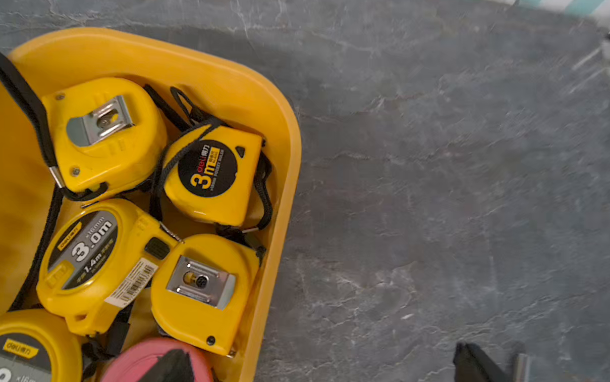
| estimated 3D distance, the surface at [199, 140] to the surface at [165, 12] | 13.7cm |
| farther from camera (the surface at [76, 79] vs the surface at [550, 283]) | the surface at [550, 283] |
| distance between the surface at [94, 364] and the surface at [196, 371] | 5.2cm |
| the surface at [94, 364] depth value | 18.5cm |
